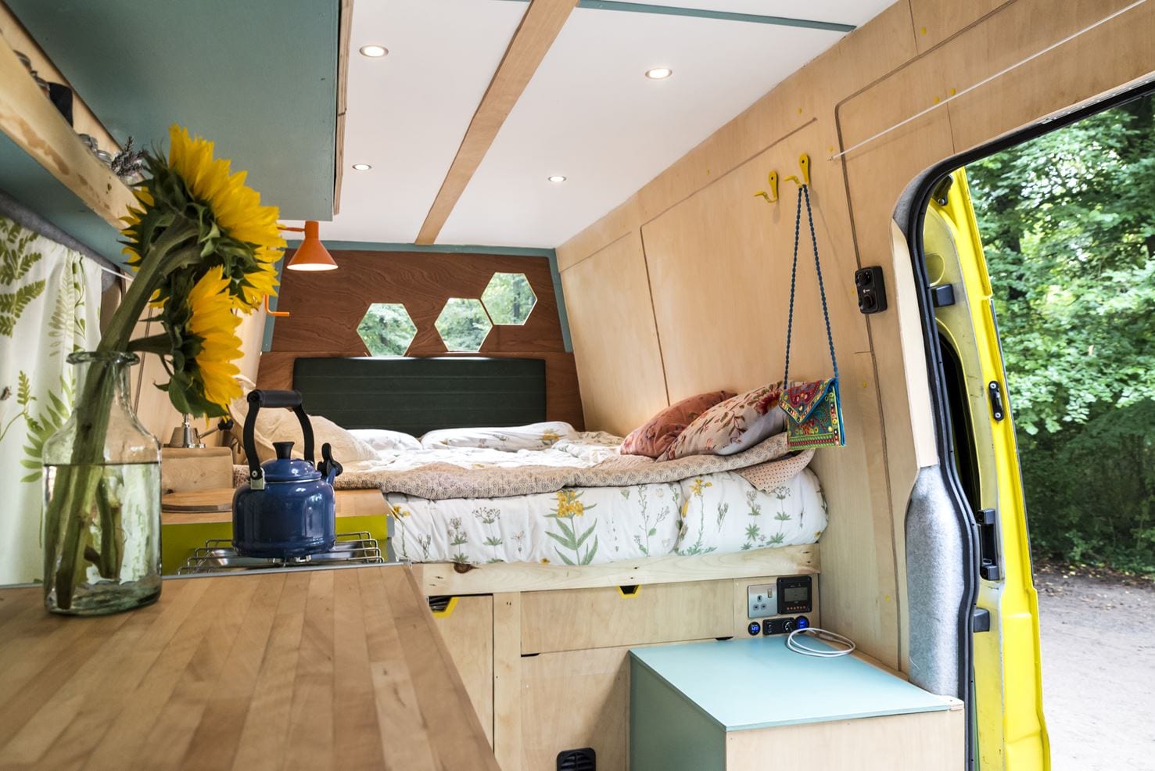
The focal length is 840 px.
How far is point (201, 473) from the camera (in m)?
2.295
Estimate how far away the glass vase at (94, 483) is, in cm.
85.2
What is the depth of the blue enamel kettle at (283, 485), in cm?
140.9
